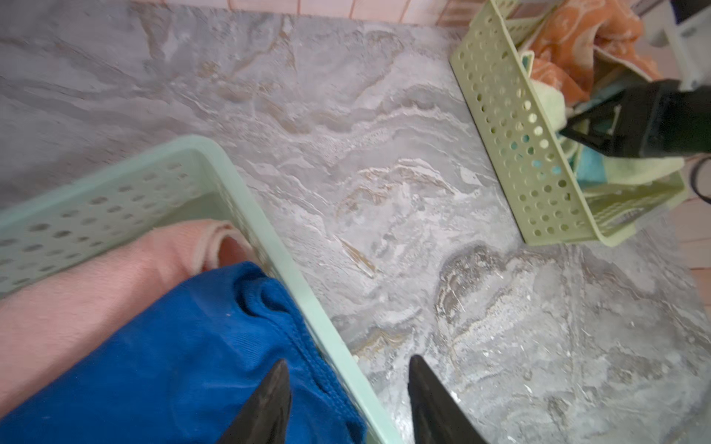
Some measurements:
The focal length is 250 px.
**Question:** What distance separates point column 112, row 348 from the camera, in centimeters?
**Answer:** About 16.1 cm.

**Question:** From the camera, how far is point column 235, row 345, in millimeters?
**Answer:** About 174 mm.

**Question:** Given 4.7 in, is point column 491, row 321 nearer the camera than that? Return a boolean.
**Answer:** False

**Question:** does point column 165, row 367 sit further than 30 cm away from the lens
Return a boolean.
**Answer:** False

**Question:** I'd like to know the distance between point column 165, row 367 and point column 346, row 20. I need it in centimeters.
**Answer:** About 38.6 cm.

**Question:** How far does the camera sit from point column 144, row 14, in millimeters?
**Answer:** About 246 mm.

